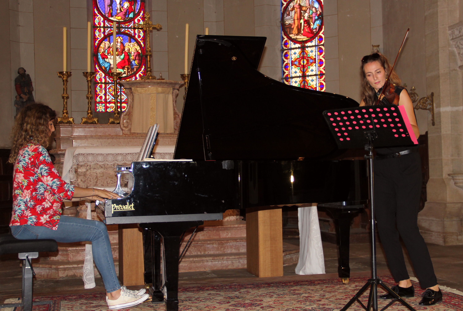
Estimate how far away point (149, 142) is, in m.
3.059
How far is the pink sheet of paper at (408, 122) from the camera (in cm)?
233.8
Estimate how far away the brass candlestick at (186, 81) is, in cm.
493.8
